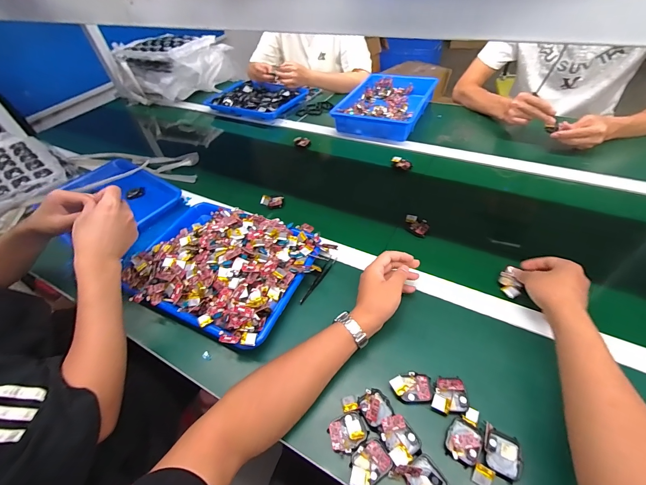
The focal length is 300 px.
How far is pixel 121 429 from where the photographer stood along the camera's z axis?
55.6cm

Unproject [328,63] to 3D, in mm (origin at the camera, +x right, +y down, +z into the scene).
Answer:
(21, -683, 1142)

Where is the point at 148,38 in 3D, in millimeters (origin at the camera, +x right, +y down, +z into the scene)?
(-662, -776, 1141)

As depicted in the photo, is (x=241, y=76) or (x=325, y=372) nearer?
(x=325, y=372)

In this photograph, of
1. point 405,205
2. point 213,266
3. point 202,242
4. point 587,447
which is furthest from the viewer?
point 405,205

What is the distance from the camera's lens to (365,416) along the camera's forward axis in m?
0.39

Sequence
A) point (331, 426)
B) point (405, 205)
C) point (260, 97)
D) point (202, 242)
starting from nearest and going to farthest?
1. point (331, 426)
2. point (202, 242)
3. point (405, 205)
4. point (260, 97)

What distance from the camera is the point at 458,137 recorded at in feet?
2.74

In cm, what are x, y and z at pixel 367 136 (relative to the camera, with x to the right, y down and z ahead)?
(12.8, -30.6, 86.3)

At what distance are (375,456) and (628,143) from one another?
1.12 m

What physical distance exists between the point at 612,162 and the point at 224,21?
113.2 centimetres

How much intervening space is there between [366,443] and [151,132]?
57.29 inches

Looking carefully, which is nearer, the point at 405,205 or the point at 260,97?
the point at 405,205

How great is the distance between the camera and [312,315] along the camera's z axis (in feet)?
1.70

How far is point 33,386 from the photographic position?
339 millimetres

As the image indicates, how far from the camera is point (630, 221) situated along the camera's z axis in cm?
73.4

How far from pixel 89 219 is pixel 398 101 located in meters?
0.90

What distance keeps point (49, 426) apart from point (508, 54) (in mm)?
1284

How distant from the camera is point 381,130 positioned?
33.11 inches

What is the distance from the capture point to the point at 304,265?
21.02 inches

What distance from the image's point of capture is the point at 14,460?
12.29 inches

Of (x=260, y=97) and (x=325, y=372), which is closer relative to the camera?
(x=325, y=372)

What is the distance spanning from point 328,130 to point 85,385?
2.657 ft
